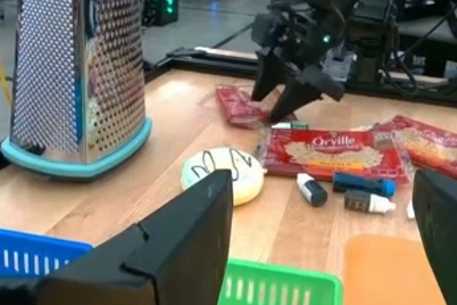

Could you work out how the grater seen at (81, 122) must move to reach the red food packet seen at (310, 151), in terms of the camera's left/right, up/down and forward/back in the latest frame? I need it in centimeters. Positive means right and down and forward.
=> 22.6, 3.8, 10.3
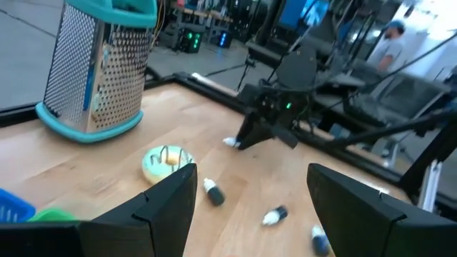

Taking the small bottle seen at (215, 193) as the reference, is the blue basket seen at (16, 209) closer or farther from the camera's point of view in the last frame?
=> closer
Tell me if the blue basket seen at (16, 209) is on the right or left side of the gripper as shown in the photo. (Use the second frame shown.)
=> left
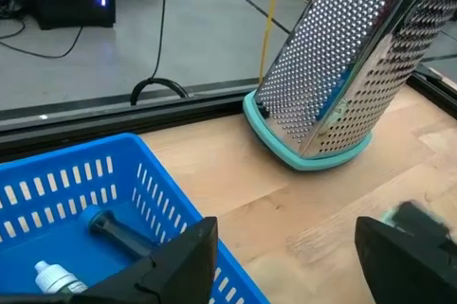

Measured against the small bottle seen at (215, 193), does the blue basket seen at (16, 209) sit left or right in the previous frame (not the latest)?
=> left
